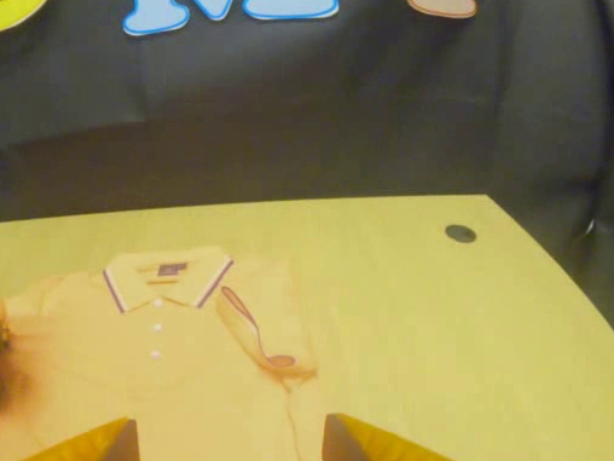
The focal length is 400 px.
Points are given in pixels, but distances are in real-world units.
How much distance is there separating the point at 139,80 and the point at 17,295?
0.429 metres

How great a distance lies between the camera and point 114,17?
490 millimetres

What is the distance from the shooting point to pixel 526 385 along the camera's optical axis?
1.105ft

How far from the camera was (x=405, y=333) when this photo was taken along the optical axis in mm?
407

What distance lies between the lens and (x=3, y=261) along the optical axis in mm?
481

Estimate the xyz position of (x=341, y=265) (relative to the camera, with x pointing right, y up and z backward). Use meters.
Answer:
(0.047, -0.052, -0.517)

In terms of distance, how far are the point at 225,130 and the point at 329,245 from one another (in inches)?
10.87

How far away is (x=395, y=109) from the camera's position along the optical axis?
0.649 metres

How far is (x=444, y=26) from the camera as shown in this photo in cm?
57.9

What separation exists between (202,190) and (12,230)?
0.379m

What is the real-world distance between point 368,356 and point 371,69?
512mm

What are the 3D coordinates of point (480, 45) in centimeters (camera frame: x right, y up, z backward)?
(34.8, 39.3, -60.1)

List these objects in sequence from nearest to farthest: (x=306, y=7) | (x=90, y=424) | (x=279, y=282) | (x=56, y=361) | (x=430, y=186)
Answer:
(x=90, y=424), (x=56, y=361), (x=279, y=282), (x=306, y=7), (x=430, y=186)

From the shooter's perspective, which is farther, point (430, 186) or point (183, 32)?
point (430, 186)

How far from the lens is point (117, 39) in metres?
0.509

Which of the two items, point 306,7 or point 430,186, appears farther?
point 430,186

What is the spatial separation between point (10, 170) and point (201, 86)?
406 millimetres

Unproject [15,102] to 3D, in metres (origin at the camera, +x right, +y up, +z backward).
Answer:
(-0.500, 0.279, -0.511)

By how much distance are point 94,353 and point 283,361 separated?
20.1cm

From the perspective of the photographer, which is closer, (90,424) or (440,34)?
(90,424)

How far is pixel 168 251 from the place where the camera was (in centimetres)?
53.2

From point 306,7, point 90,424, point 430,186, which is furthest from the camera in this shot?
point 430,186

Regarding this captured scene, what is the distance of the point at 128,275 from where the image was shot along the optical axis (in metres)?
0.466
